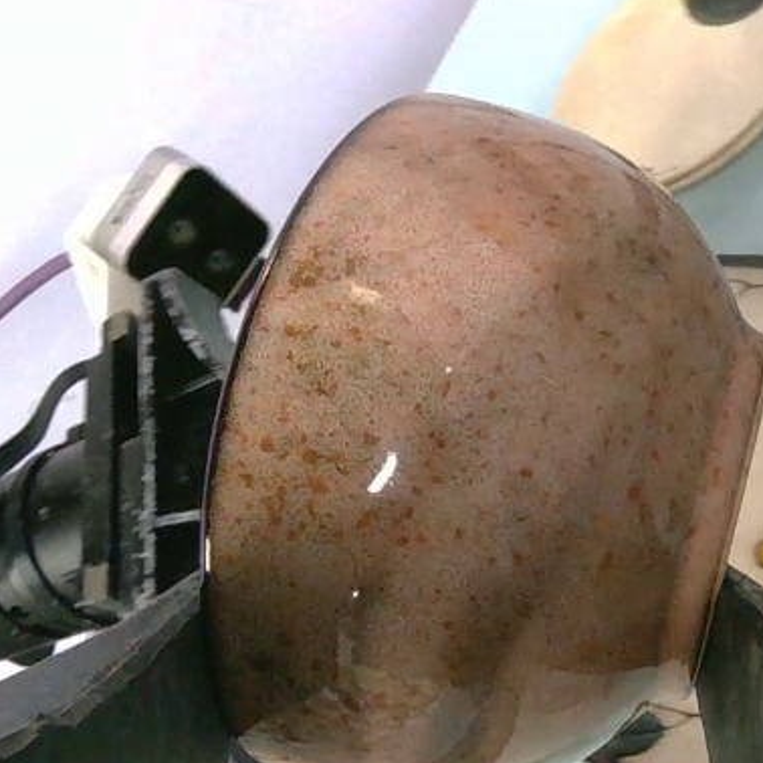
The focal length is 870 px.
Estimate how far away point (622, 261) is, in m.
0.12
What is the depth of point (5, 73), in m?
0.55
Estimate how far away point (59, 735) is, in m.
0.08
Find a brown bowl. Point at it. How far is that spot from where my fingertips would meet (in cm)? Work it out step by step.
Where the fingertips would meet: at (467, 580), depth ≈ 14.9 cm
Brown bowl: at (491, 408), depth ≈ 10.8 cm
Forward = object depth − fingertip depth = 10.8 − 14.9 = -4.1 cm
Right of the fingertips ≈ 0.3 cm
Down from the fingertips ≈ -2.6 cm
Straight-line distance = √(forward² + right² + down²) = √((-4.1)² + 0.3² + (-2.6)²) = 4.9 cm
